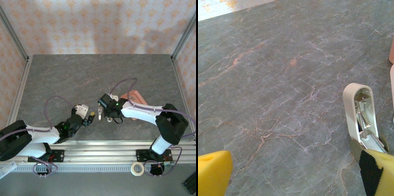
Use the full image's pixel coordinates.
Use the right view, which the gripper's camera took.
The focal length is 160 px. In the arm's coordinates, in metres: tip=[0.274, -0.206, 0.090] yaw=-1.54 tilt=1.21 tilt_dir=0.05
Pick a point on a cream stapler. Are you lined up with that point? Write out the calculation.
Cream stapler: pixel (348, 105)
Going straight down, the gripper lands at: (300, 193)
Offset right in the image ≈ 0.048 m
Offset up in the image ≈ 0.058 m
Image right, in the arm's axes = (cos(yaw), sin(yaw)) = (cos(-1.54), sin(-1.54)) = (0.031, -1.000)
Image up, in the arm's axes = (-sin(yaw), cos(yaw)) = (1.000, 0.031)
Move = offset right · image right + offset up · image up = 0.048 · (0.031, -1.000) + 0.058 · (1.000, 0.031) = (0.059, -0.046) m
New position = tip + move = (0.274, -0.206) + (0.059, -0.046) = (0.333, -0.252) m
Length of the move = √(0.059² + (-0.046)²) = 0.075 m
Lined up (within 0.02 m)? 0.075 ≥ 0.02, so no
